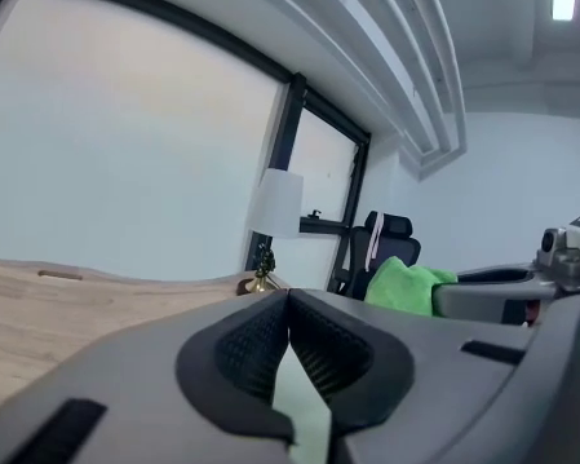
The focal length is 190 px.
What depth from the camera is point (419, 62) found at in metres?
0.735

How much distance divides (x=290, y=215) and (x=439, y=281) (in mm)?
386

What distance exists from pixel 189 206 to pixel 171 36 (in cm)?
79.8

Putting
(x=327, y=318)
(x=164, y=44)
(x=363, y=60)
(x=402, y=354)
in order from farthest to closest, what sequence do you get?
(x=363, y=60), (x=164, y=44), (x=327, y=318), (x=402, y=354)

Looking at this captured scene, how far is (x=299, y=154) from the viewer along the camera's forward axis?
1.143 meters

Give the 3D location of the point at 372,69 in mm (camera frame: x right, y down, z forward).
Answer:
(550, -1028, 933)

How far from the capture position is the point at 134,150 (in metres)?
0.623

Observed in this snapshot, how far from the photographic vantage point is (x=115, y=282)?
15.93 inches

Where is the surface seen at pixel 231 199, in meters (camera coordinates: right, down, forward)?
(-0.306, -0.165, 0.987)

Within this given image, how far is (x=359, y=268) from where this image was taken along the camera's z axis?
134.5 centimetres

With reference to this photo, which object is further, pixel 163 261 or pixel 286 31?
pixel 163 261

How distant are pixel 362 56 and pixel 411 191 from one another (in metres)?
1.657

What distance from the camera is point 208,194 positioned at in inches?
35.27

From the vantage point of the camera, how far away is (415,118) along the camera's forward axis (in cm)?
138.3

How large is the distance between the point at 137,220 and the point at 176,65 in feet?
2.326

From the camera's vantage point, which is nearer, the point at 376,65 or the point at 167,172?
the point at 167,172

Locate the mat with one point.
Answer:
[308, 420]

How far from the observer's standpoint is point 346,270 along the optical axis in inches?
42.07
